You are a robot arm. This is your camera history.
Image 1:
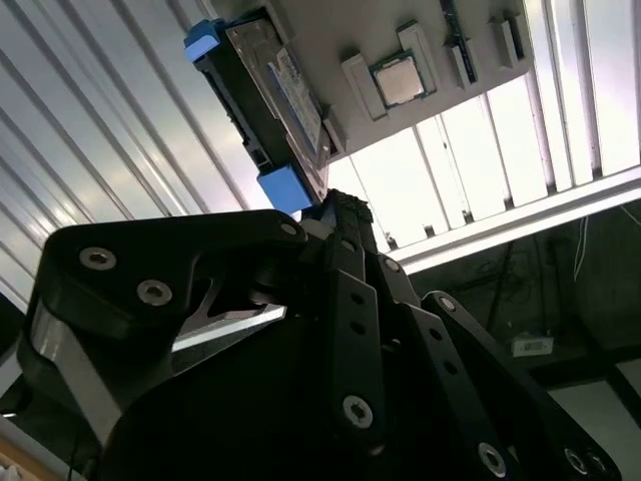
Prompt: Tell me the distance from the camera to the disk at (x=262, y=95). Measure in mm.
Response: approx. 195 mm

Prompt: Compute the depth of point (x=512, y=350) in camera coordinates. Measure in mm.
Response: approx. 1613 mm

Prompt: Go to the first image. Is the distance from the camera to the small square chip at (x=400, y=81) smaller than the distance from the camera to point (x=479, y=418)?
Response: nope

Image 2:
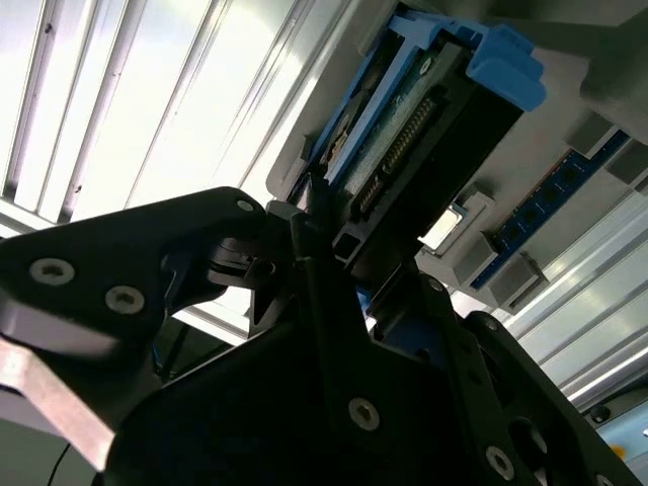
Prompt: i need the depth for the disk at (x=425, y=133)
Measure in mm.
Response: approx. 102 mm

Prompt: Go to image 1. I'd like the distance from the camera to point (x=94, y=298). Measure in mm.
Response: approx. 66 mm

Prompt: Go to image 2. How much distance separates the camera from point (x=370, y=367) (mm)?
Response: approx. 74 mm

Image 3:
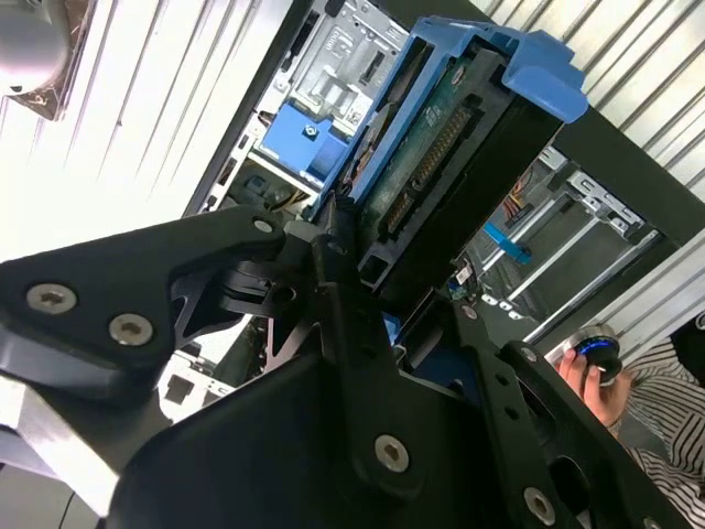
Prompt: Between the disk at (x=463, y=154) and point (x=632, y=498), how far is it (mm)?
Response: approx. 83 mm

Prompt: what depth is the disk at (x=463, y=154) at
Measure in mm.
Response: approx. 113 mm

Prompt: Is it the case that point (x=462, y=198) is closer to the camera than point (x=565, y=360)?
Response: yep

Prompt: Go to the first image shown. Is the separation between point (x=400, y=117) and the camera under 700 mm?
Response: yep

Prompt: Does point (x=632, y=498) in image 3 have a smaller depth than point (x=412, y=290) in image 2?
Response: yep

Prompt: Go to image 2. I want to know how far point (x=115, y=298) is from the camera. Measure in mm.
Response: approx. 67 mm

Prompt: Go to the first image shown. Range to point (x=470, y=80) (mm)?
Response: approx. 302 mm

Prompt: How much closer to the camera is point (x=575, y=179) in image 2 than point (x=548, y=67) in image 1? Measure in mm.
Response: 84 mm

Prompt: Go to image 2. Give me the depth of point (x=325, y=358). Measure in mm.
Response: approx. 70 mm

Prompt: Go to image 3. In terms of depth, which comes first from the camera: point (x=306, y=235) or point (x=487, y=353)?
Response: point (x=487, y=353)

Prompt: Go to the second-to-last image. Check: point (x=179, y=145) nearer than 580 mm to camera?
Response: yep

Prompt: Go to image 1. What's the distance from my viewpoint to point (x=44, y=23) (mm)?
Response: approx. 322 mm

